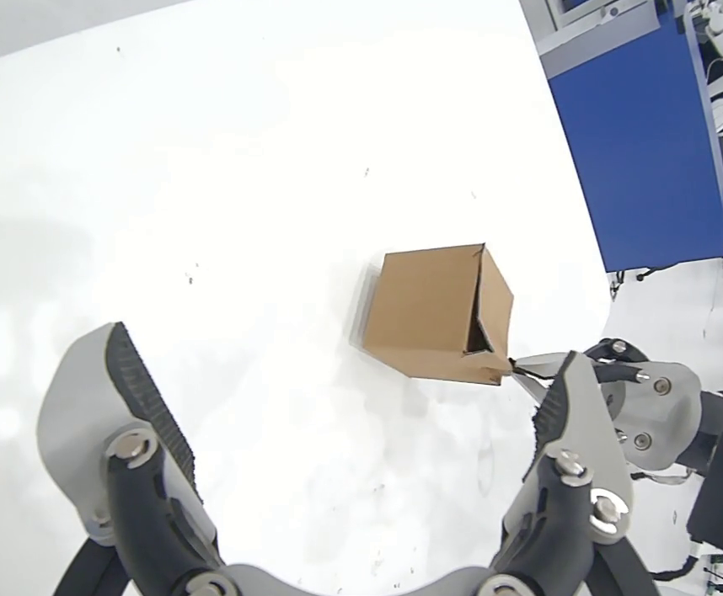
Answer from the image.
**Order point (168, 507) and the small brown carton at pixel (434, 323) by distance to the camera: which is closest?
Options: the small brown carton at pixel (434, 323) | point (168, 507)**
point (168, 507)

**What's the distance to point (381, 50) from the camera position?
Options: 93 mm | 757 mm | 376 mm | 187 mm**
376 mm

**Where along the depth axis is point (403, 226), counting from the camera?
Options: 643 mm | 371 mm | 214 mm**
371 mm

